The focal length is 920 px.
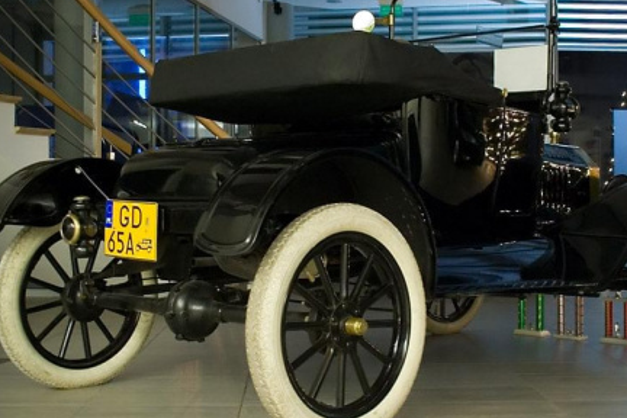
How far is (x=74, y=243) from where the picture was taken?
10.8ft

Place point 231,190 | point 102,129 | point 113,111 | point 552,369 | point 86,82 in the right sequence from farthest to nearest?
1. point 113,111
2. point 86,82
3. point 102,129
4. point 552,369
5. point 231,190

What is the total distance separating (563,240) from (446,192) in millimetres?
915

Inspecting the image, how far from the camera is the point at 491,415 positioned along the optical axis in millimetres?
3126

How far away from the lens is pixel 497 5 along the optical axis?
12850mm

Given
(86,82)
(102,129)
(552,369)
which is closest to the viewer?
(552,369)

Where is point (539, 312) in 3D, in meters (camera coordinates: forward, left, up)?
(4.91, -1.21, -0.56)

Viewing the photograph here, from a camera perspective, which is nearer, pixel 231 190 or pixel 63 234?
pixel 231 190

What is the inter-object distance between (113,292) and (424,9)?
1054 centimetres

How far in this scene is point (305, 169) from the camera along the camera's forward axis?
2.78 meters

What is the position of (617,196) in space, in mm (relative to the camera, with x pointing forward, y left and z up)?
(4129, -1377, 56)

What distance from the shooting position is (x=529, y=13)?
41.4ft

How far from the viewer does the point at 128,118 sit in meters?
9.86

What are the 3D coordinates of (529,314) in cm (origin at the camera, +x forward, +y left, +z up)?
(579, -136, -67)

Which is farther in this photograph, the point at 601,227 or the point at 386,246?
the point at 601,227

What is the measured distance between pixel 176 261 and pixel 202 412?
1.77 ft

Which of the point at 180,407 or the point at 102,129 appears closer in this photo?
the point at 180,407

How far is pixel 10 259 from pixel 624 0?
10861 millimetres

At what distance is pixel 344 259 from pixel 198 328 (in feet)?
1.70

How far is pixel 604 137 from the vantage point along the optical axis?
41.3ft

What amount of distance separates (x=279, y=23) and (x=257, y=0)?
574 millimetres

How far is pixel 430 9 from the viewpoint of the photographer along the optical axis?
1322cm

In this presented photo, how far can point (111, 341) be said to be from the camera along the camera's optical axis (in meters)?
3.78
